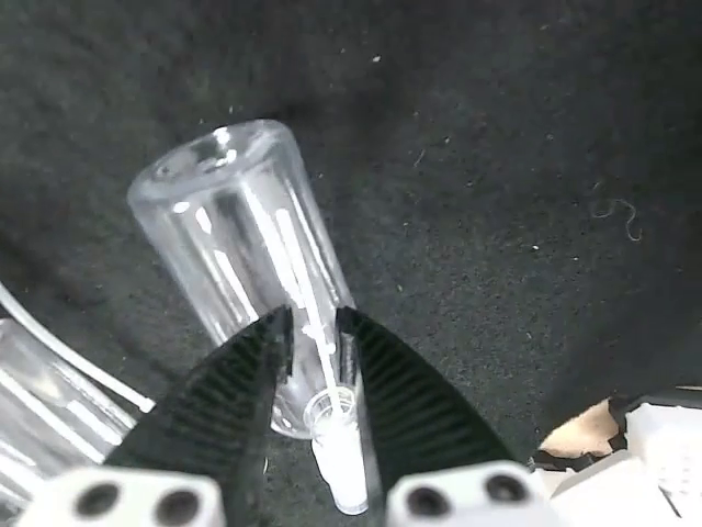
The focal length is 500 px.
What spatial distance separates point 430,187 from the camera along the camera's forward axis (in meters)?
0.148

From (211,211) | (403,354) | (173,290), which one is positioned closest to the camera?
(403,354)

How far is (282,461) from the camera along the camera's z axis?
215 millimetres

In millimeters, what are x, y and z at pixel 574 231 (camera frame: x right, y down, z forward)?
(73, -8, 158)

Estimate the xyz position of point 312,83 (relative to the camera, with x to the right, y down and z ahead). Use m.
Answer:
(-0.009, -0.045, 0.131)

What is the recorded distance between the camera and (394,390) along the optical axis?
4.07 inches

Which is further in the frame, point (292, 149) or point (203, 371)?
point (292, 149)

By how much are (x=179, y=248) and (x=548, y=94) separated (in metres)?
0.112

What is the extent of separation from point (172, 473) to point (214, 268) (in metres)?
0.072

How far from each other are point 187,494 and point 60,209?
4.18 inches

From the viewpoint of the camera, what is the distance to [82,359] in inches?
6.98

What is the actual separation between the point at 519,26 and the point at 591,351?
0.122 m

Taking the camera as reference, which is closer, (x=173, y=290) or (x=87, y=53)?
(x=87, y=53)

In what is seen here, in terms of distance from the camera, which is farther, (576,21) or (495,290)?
(495,290)

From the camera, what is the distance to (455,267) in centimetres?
16.4

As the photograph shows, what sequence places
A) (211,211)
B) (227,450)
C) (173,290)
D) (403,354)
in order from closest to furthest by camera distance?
1. (227,450)
2. (403,354)
3. (211,211)
4. (173,290)

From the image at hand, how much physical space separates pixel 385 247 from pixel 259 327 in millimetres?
55

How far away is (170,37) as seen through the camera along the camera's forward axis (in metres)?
0.124

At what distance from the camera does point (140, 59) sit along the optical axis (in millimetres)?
126

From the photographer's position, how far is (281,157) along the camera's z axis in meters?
0.134

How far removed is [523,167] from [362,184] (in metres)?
0.047

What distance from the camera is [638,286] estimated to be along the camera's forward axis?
171mm

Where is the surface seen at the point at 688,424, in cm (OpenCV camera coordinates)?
(13.2, 6.4, 19.0)
